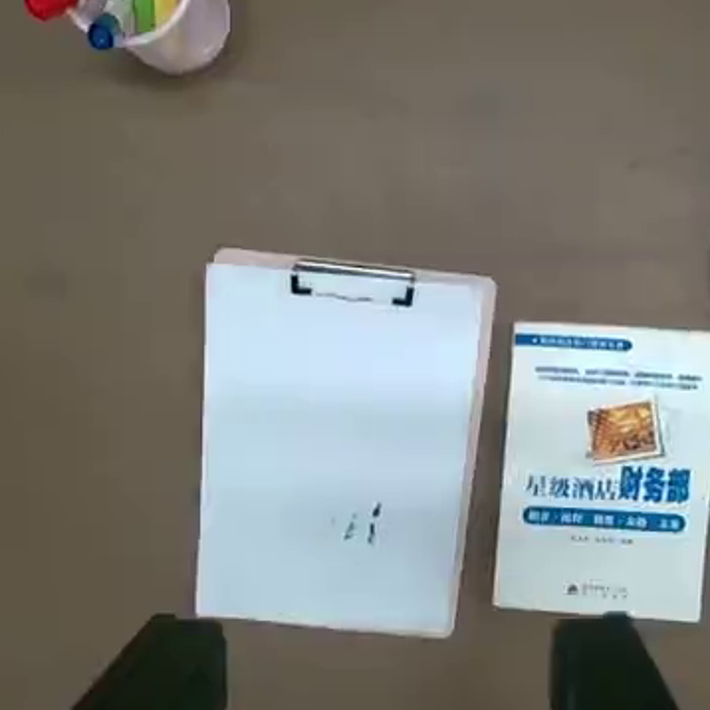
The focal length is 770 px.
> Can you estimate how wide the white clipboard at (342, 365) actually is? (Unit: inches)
8.8 in or so.
